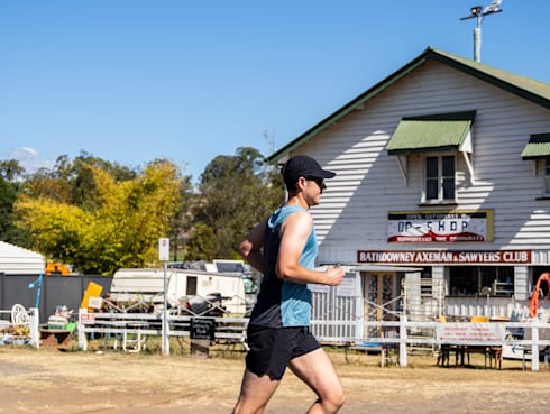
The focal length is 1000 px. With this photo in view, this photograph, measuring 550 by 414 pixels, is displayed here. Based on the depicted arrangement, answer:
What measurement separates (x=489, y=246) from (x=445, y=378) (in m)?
8.59

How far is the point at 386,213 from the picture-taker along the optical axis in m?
27.8

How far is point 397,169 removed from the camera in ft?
90.7

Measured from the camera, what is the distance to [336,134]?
1136 inches

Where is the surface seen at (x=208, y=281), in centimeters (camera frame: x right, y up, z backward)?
(-239, -265, -3604)

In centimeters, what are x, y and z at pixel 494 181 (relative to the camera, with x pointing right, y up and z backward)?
(572, 68, -2601)

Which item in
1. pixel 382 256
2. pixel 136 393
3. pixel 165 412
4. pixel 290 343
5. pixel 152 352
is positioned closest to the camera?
pixel 290 343

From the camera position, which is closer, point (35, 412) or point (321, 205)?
point (35, 412)

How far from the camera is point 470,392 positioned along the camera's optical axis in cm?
1532

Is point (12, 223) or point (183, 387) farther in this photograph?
point (12, 223)

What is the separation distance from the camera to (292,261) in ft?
19.5

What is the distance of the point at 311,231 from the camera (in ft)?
20.5

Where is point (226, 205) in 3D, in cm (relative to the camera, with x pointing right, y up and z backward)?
(-334, 7, -6906)

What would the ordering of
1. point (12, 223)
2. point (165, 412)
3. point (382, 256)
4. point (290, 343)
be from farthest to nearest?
point (12, 223)
point (382, 256)
point (165, 412)
point (290, 343)

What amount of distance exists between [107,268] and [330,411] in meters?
37.2

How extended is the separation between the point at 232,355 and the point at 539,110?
997 centimetres

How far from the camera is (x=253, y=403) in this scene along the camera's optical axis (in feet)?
19.8

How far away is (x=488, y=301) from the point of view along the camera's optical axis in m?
25.8

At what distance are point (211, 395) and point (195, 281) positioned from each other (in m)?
20.2

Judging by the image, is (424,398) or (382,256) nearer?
(424,398)

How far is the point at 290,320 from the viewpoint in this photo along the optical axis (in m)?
6.08

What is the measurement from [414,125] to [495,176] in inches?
107

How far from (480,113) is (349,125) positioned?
397 centimetres
